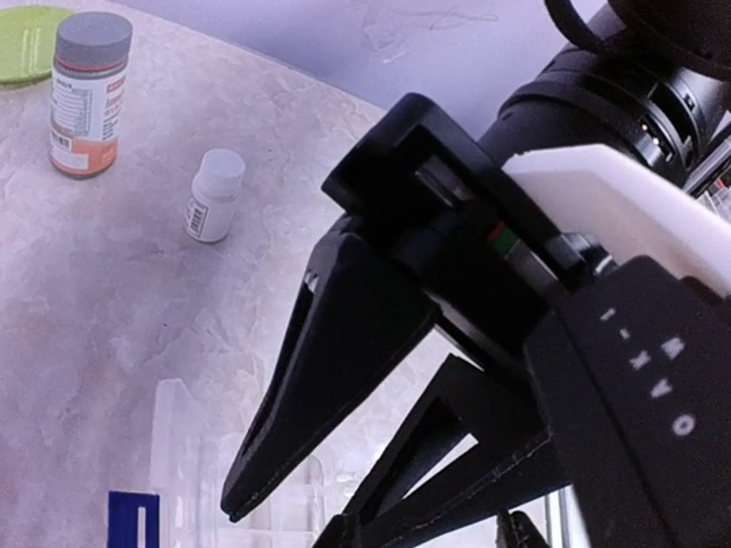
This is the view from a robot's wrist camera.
(1) Trimming a strip off just one side edge, which side, right or left, would you crop to cut out the lid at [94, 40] but keep the small white bottle at [219, 179]?
Solution: left
(2) If someone at the camera is told to take the rightmost of the two, which do they pick, the lid or the small white bottle at [219, 179]?
Solution: the small white bottle
